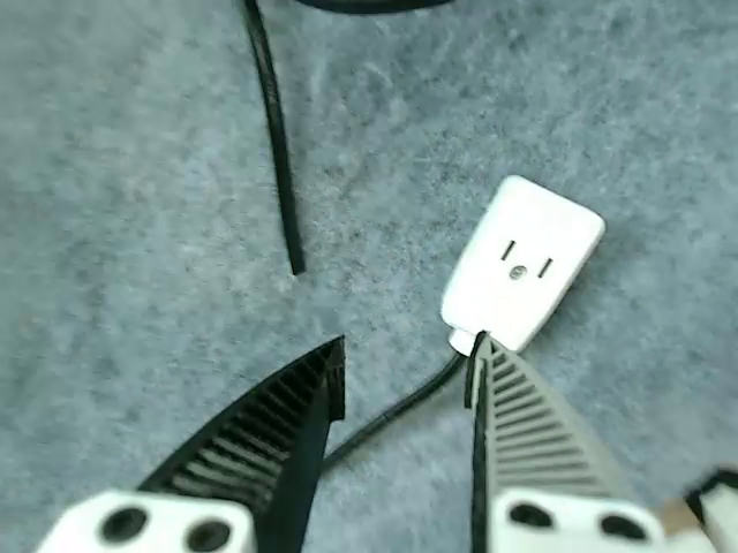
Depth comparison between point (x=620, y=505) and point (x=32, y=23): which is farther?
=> That would be point (x=32, y=23).
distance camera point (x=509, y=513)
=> It's 76mm away.
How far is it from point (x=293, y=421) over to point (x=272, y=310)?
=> roughly 86mm
